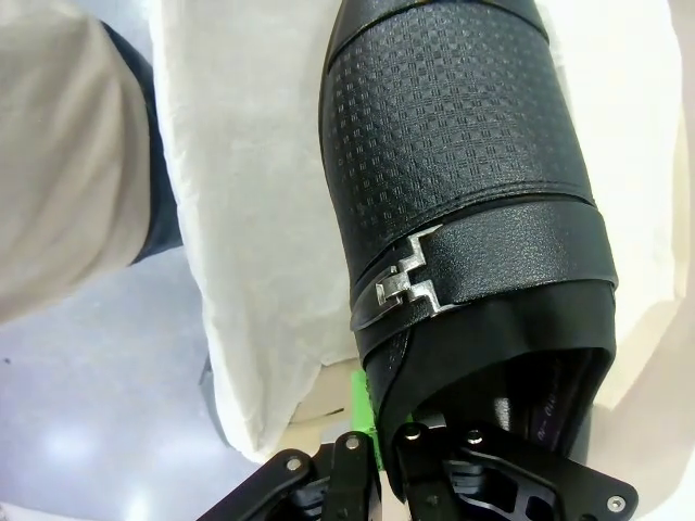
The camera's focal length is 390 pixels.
Give the depth of the held shoe @ (456,163) relative to the camera.
Answer:
10.3 cm
What depth would a depth sensor at the camera report for point (95,333)?
Answer:
120.5 cm
Estimate the camera's range to point (456,453).
Answer:
9.6 cm
